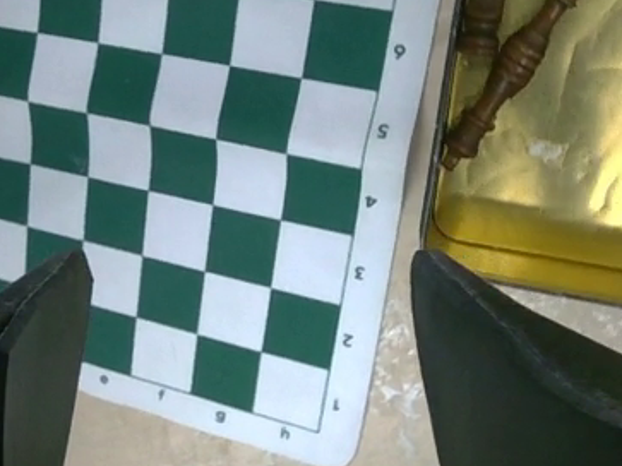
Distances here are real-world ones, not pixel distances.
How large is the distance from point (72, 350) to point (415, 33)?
25.0 centimetres

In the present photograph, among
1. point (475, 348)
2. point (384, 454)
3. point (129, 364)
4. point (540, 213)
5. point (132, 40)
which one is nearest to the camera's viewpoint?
point (475, 348)

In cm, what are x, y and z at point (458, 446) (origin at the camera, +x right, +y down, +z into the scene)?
(2.1, 3.1, 11.3)

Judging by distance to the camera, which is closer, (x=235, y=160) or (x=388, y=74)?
(x=388, y=74)

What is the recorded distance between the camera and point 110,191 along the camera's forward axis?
39.6cm

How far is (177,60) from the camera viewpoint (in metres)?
0.366

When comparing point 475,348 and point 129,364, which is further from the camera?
point 129,364

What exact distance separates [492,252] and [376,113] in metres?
0.083

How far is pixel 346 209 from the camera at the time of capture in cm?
36.5

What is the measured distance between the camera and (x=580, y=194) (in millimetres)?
335

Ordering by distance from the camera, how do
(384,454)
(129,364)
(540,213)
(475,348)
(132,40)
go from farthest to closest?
(129,364) > (384,454) > (132,40) > (540,213) > (475,348)

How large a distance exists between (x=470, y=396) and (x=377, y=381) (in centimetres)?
28.5

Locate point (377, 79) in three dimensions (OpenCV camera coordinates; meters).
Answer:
(0.030, -0.071, 0.344)

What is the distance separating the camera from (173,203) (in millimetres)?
388

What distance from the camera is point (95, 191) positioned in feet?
1.307

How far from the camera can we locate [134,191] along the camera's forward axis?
1.286 ft

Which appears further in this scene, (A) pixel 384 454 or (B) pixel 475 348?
(A) pixel 384 454

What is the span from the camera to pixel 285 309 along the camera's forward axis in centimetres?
38.8

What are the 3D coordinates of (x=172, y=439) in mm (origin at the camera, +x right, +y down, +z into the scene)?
(-81, 118, 430)

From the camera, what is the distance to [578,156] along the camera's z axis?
0.330 metres

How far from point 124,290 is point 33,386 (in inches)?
12.36

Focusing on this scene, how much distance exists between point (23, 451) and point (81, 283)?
0.043m

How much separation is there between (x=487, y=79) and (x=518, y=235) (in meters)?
0.074
